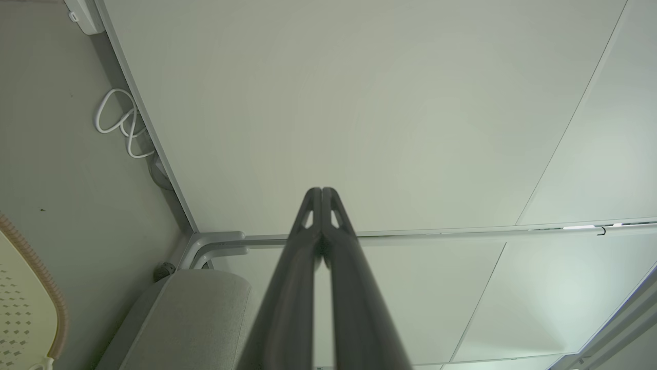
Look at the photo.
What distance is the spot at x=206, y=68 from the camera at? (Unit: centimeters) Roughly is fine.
Approximately 60 cm.
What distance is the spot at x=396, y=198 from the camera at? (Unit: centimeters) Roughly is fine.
Approximately 83 cm.
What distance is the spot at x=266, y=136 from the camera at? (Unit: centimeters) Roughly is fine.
Approximately 70 cm.
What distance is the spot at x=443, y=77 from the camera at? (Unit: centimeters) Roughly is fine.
Approximately 62 cm.
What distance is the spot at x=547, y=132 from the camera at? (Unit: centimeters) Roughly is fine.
Approximately 70 cm.
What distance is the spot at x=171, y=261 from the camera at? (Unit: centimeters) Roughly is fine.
Approximately 85 cm.
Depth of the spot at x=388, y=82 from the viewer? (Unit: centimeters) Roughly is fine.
Looks like 63 cm.
